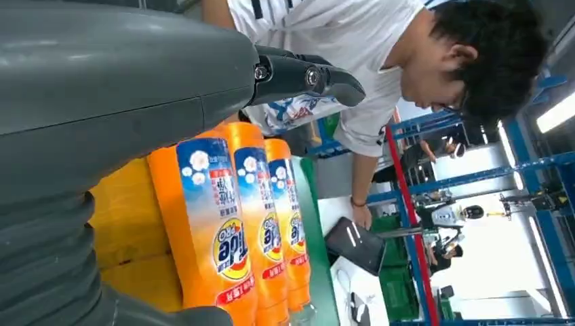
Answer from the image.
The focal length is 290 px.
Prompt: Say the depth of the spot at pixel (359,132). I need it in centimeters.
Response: around 94.8 centimeters

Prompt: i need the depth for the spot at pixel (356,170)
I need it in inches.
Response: around 41.7 inches

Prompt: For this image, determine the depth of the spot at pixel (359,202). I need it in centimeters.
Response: around 108.2 centimeters

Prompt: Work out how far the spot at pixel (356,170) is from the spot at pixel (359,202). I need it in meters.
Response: around 0.123 meters

